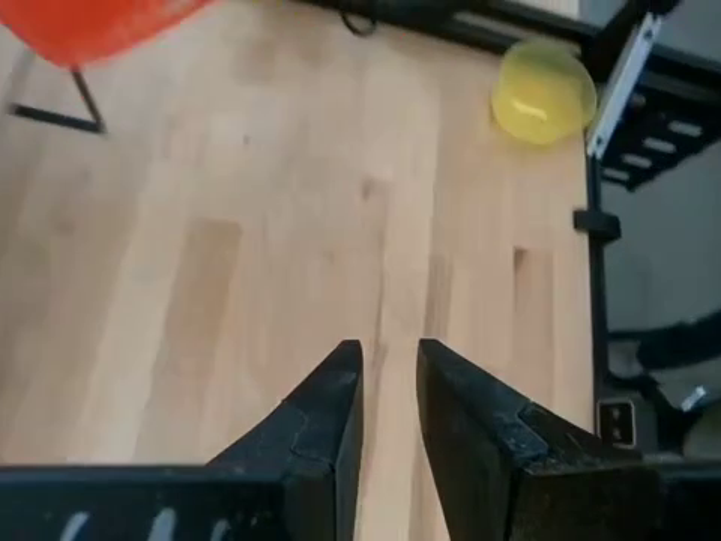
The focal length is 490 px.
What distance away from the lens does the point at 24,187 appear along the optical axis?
42.4 centimetres

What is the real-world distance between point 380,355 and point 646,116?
504 mm

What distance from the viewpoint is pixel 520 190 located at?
54.6 cm

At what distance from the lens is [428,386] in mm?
98

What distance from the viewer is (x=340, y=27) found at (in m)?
0.557

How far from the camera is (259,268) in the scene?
451 mm

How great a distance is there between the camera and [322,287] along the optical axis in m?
0.460

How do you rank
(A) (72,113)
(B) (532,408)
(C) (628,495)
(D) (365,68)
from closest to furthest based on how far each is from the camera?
1. (C) (628,495)
2. (B) (532,408)
3. (A) (72,113)
4. (D) (365,68)

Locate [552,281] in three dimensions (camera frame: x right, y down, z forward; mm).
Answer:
(204, 12, 520)

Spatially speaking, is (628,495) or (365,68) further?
(365,68)

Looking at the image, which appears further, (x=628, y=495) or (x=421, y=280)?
(x=421, y=280)

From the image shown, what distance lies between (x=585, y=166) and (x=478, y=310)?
237 mm

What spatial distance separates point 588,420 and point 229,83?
19.65 inches

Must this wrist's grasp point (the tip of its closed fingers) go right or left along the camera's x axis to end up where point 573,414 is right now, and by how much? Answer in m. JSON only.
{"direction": "right", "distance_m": 0.201}

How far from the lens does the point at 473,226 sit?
1.702 ft

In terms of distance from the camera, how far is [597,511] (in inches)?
1.72

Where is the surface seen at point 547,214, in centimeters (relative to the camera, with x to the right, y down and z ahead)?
(20.8, -6.3, 54.5)

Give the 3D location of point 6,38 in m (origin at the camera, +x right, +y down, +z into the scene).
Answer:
(-0.228, -0.149, 0.306)

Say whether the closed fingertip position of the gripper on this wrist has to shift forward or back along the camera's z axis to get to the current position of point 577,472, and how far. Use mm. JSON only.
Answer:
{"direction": "back", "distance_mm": 62}

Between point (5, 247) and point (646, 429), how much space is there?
0.582 meters

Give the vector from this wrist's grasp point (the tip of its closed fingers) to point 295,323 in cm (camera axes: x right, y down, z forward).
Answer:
(-6.8, 2.9, 33.5)

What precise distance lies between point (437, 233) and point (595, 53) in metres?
0.310

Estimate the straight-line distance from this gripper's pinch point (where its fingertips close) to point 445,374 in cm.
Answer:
2.4

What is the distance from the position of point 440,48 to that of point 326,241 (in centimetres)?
28.9

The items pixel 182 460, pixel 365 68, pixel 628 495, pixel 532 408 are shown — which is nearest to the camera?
pixel 628 495

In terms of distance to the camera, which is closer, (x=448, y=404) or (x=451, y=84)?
(x=448, y=404)

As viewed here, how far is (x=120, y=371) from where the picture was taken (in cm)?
39.8
